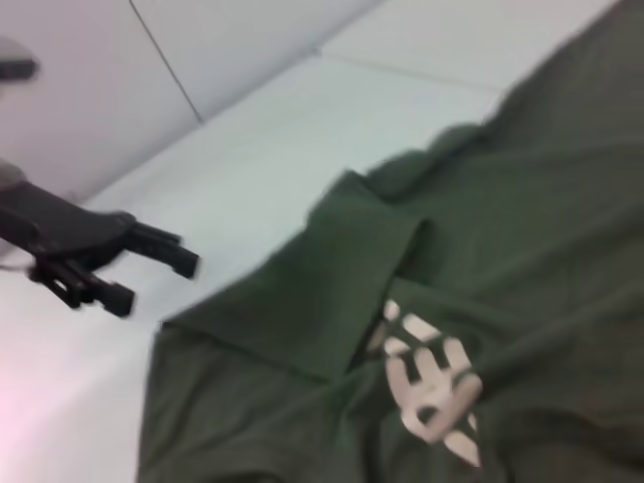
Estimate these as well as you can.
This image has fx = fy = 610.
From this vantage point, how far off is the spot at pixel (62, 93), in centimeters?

73

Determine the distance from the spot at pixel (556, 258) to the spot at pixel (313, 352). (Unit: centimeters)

18

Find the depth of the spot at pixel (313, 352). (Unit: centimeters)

45

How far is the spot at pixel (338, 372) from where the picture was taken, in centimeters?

42

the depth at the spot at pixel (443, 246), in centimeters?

48

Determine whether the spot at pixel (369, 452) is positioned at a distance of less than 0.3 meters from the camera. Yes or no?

No.

